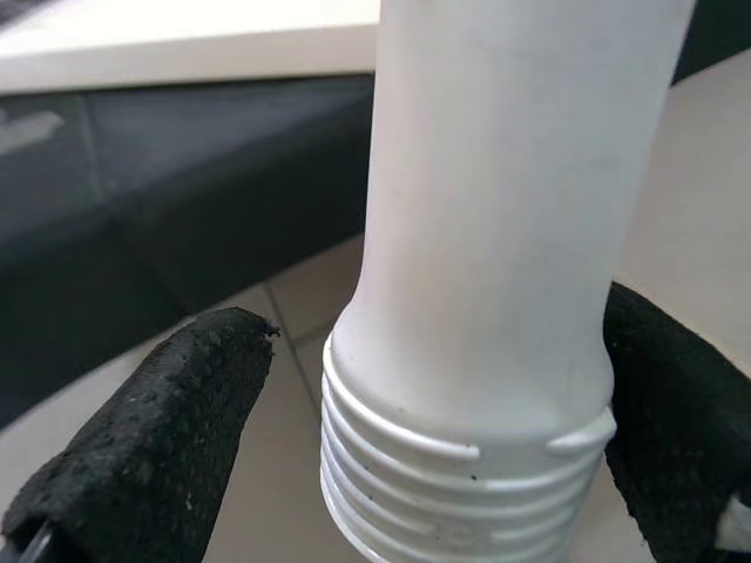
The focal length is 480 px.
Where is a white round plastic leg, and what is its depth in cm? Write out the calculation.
Location: (467, 378)
Edges: (365, 253), (606, 293)
Size in the image = sqrt((606 - 365)**2 + (293 - 253)**2) = 244 px
Actual size ~ 3.3 cm
Distance = focal length * actual size / size in the image = 480 * 3.3 / 244 = 6.5 cm
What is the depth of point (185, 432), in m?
0.06
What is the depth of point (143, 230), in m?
0.32
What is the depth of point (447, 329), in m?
0.06
